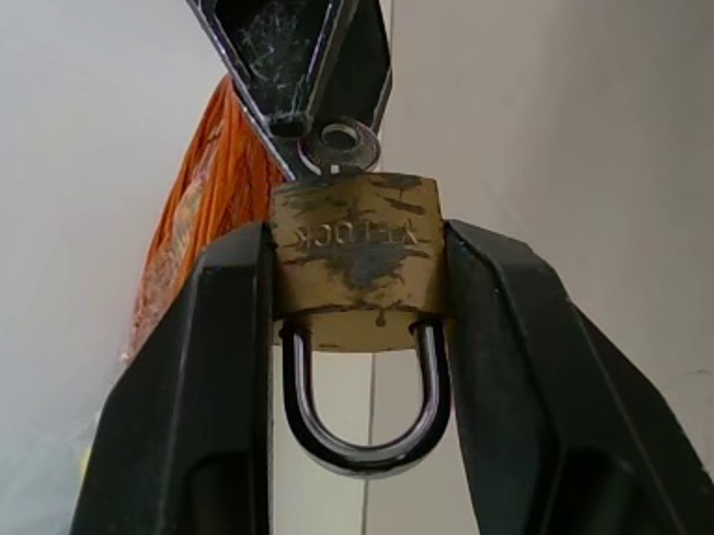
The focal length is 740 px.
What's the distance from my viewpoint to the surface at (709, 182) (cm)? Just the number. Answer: 20.8
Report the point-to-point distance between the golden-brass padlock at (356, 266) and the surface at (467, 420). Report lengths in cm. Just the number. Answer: 2.2
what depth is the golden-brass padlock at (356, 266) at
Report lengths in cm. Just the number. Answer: 9.1
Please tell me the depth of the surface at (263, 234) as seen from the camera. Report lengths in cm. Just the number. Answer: 9.5
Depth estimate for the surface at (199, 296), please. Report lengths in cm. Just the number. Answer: 7.8
